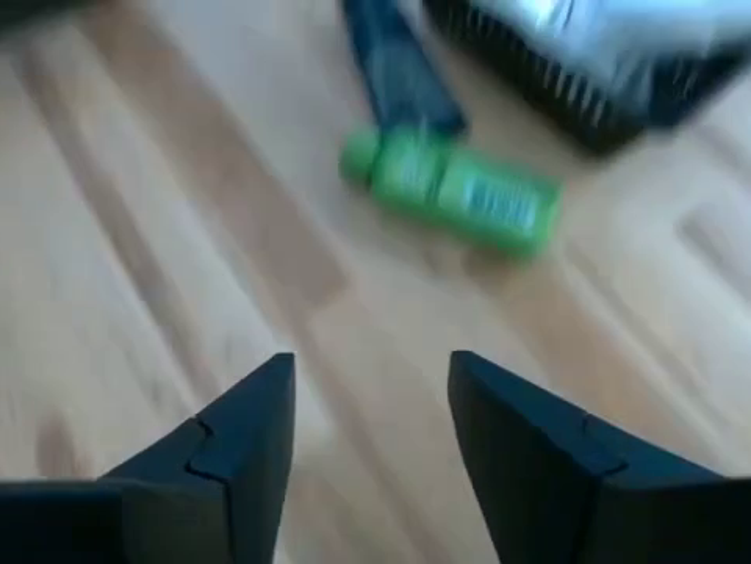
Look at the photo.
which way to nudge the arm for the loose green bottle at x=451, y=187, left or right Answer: From what I can see, right.
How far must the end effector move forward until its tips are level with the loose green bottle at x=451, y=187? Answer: Around 0.122 meters forward.
